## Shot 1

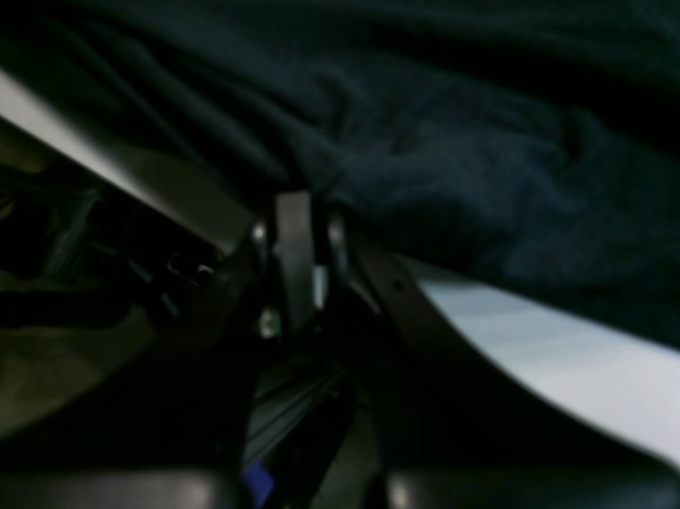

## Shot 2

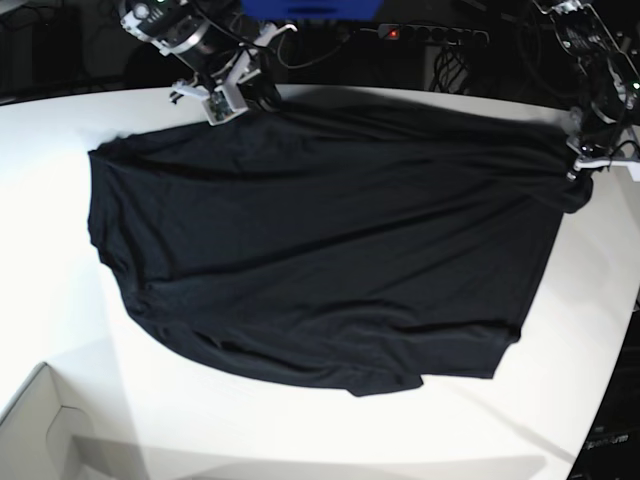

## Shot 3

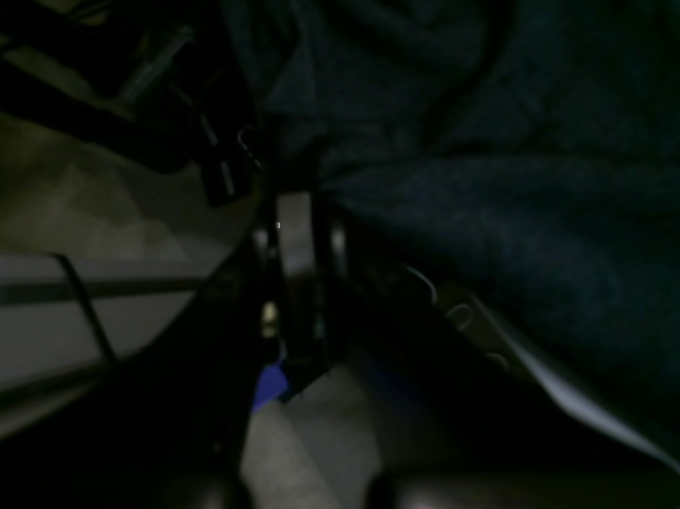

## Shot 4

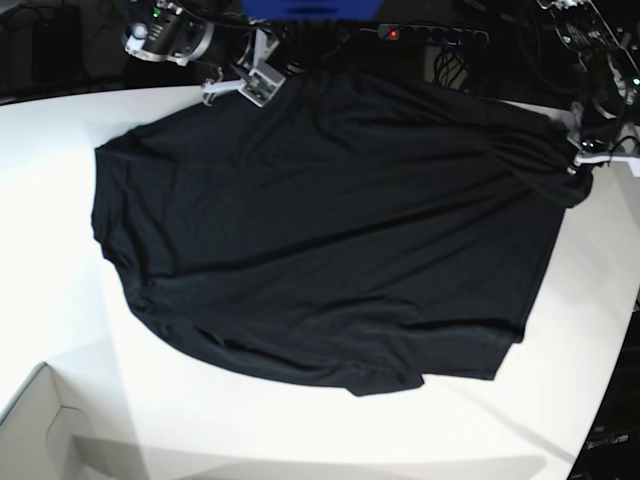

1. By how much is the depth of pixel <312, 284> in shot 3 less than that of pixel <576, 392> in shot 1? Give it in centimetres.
4.2 cm
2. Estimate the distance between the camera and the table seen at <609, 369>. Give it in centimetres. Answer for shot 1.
13.9 cm
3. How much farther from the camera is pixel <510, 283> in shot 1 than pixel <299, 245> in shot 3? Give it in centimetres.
4.0 cm
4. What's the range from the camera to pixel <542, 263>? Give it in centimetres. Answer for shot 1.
13.6 cm
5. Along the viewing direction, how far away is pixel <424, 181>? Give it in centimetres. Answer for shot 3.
13.4 cm
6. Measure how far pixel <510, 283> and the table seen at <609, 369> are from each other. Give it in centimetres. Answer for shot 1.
4.4 cm
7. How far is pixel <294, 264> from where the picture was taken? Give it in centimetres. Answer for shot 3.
9.7 cm
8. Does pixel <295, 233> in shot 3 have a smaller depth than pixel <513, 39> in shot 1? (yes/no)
yes
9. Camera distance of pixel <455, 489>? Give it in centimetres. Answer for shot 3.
3.7 cm
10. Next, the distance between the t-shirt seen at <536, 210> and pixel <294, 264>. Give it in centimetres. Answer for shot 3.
8.7 cm
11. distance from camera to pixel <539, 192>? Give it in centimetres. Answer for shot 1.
13.7 cm
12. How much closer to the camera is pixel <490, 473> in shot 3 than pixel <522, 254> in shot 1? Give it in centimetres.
9.9 cm
